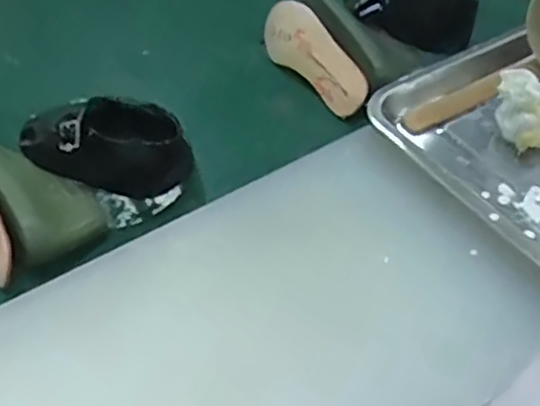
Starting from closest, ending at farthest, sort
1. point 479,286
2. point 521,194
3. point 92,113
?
point 479,286 → point 521,194 → point 92,113

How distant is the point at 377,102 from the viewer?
54.7 centimetres

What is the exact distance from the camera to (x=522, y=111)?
1.621 ft

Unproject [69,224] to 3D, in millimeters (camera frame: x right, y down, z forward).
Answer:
(-160, 17, 542)

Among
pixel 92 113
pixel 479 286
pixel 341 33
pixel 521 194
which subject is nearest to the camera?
pixel 479 286

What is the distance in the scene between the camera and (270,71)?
0.71 m

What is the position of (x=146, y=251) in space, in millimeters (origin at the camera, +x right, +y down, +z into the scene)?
(-88, 35, 481)

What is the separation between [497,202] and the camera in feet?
1.59

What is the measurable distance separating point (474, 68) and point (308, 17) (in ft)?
0.66

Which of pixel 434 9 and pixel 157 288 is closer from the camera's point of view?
pixel 157 288

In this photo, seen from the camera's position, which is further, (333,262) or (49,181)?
(49,181)

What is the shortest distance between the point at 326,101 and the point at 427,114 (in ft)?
0.44

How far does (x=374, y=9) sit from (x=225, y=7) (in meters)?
0.22

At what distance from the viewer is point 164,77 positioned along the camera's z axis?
0.74 meters

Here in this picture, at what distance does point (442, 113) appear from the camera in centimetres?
55.7

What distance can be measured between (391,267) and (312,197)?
0.268 feet

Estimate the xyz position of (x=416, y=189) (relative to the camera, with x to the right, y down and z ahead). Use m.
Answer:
(0.106, -0.010, 0.480)

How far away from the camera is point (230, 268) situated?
465 millimetres

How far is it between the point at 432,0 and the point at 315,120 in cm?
16.8

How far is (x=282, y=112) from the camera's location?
26.23 inches

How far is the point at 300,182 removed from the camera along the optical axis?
501 mm

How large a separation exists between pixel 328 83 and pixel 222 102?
0.11m

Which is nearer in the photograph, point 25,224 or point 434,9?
point 25,224
